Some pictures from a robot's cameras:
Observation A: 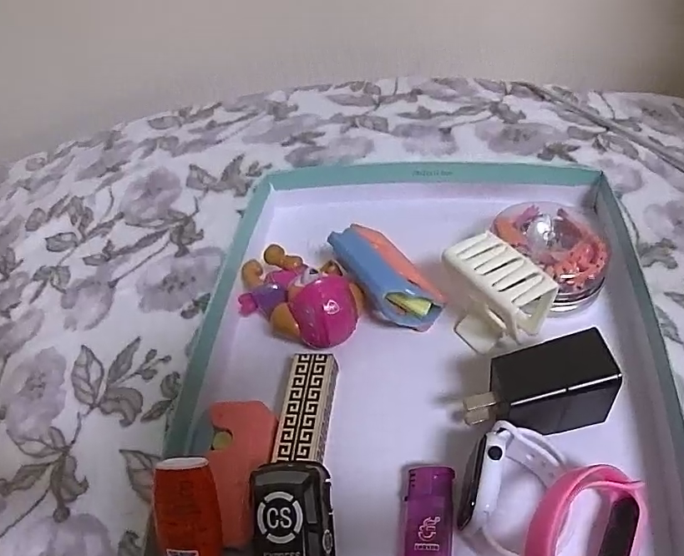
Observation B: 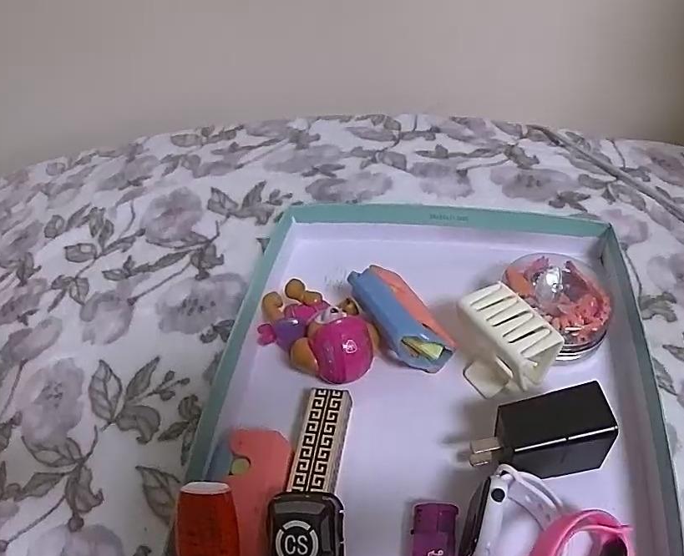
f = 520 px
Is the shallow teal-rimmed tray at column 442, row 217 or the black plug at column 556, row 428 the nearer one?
The black plug

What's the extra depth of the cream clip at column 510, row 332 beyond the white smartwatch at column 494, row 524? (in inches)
2.3 inches

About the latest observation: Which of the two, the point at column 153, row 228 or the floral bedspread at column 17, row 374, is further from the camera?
The point at column 153, row 228

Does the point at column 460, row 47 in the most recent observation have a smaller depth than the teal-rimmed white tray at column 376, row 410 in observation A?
No

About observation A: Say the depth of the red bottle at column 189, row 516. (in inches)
6.9 inches

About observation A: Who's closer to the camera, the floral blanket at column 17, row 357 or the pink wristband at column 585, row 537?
The pink wristband

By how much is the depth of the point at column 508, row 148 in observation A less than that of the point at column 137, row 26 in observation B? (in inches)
5.8 inches

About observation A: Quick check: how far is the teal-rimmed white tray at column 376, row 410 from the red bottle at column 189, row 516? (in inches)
4.1 inches

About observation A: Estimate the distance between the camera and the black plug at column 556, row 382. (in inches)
7.6 inches

